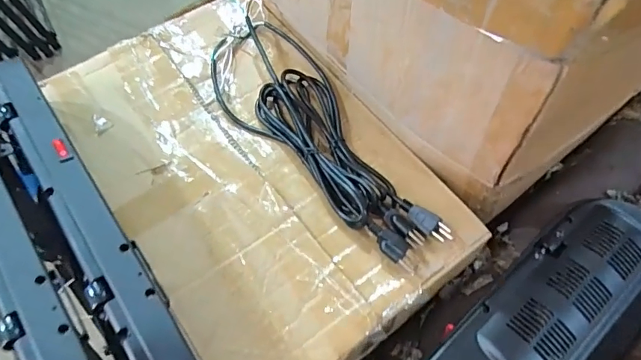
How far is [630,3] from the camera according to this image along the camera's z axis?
1.127ft

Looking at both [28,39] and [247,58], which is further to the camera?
[28,39]

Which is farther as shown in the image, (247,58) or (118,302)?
(247,58)

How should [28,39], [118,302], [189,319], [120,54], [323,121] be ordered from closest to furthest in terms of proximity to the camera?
[118,302] < [189,319] < [323,121] < [120,54] < [28,39]

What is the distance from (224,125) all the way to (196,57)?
124 mm

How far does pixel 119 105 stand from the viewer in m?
0.635

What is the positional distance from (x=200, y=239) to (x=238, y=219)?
0.049 metres

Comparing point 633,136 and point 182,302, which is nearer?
point 182,302

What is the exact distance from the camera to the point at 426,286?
19.76 inches

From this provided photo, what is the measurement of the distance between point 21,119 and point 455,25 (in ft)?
1.423

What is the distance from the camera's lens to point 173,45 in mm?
677

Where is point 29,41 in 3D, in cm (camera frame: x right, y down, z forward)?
(-114.9, -54.7, 188.9)

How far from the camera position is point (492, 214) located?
602mm

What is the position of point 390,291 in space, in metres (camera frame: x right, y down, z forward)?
(0.076, 0.121, 0.499)

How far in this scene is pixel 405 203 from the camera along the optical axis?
539 millimetres

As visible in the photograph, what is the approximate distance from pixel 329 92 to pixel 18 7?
1731 mm

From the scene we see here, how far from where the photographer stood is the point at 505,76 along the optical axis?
429 mm

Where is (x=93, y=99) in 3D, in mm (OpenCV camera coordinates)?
(-304, -107, 636)

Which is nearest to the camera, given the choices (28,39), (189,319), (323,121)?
(189,319)

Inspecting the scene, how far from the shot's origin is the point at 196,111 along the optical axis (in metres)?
0.630

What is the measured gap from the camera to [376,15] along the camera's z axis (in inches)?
20.08

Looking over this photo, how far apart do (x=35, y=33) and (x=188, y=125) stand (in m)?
1.630

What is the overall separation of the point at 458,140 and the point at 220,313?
1.051 feet
